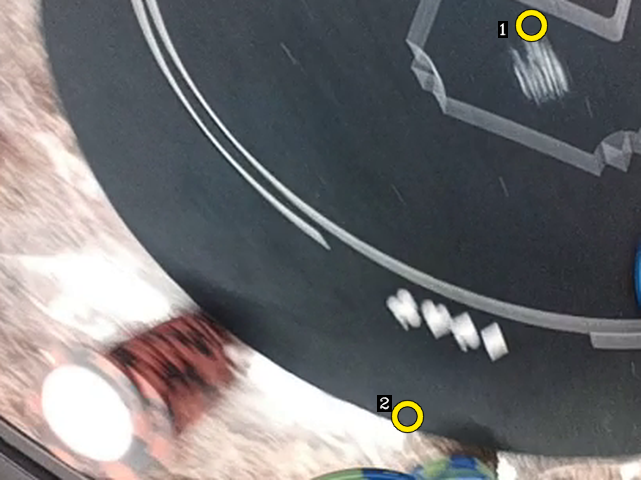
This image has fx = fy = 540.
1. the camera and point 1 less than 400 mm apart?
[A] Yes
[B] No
[A] Yes
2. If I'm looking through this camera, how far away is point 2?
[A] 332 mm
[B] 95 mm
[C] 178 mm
[C] 178 mm
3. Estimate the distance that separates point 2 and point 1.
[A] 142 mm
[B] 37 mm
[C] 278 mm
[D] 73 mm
[A] 142 mm
